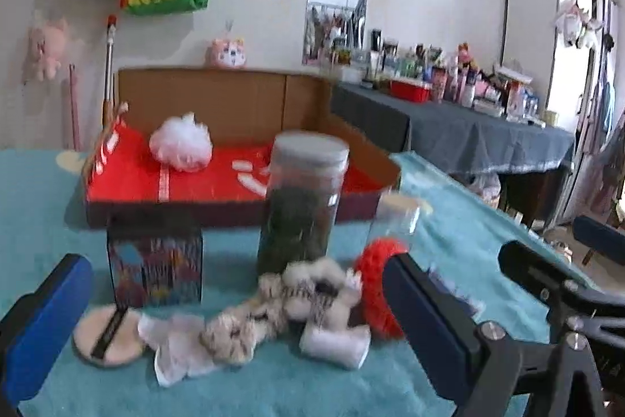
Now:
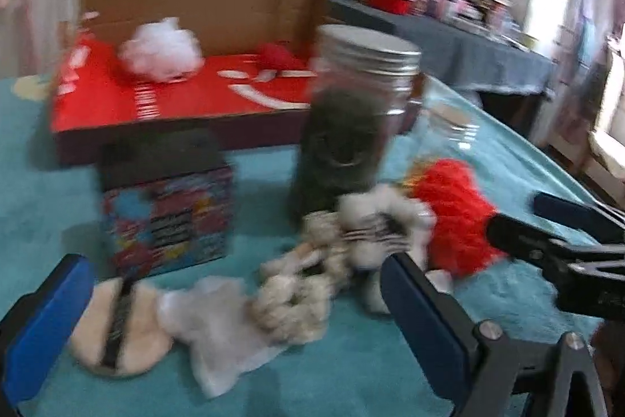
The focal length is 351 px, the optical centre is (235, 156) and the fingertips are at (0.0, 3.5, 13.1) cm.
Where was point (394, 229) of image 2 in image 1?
[325, 292]
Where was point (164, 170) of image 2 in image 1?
[152, 231]
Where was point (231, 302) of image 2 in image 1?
[193, 330]
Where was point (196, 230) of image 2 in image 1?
[175, 278]
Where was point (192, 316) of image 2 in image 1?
[161, 334]
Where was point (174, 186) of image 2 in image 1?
[159, 243]
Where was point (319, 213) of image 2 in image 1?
[266, 273]
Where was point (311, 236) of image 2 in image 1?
[261, 292]
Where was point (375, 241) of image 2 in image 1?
[306, 298]
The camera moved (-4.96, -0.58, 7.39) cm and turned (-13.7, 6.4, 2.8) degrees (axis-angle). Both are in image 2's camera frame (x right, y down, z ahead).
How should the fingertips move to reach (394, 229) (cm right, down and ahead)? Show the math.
Match in image 1: (325, 292)
Lens distortion: noticeable, but triangulation still works here
Corrected for the turn = (325, 292) rotated by (13.7, -6.4, -2.8) degrees = (284, 197)
Shift in x = 284 - 394 = -110 px
Pixels from centre = 284 - 235 = 49 px
Depth = (focal length · move right - pixels from centre · move ahead) / shift = (351 · (-4.96) - 49 · 7.39) / (-110) = (-1740.96 - 362.11) / (-110) = -2103.07 / (-110) = 19.1 cm
Right of the camera ≈ 9.4 cm
Down from the camera ≈ 4.4 cm
Offset = (right, down, depth) - fingertips = (9.4, 4.4, 19.1) - (0.0, 3.5, 13.1) = (9.4, 0.9, 6.0) cm
Would the fingertips close on that exact spot? no
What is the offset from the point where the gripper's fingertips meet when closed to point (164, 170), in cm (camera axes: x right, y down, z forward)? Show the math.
Match in image 1: (152, 231)
Lens distortion: small
Corrected for the turn = (152, 231) rotated by (13.7, -6.4, -2.8) degrees = (113, 152)
Shift in x = 113 - 164 = -51 px
Pixels from centre = 113 - 235 = -122 px
Depth = (focal length · move right - pixels from centre · move ahead) / shift = (351 · (-4.96) - (-122) · 7.39) / (-51) = (-1740.96 - (-901.58)) / (-51) = -839.38 / (-51) = 16.5 cm
Right of the camera = (x - centre x) · depth / focal length = (164 - 235) · 16.5 / 351 = -3.3 cm
Down from the camera = (y - centre y) · depth / focal length = (170 - 156) · 16.5 / 351 = 0.7 cm
Offset = (right, down, depth) - fingertips = (-3.3, 0.7, 16.5) - (0.0, 3.5, 13.1) = (-3.3, -2.8, 3.4) cm
Would the fingertips close on that exact spot? no
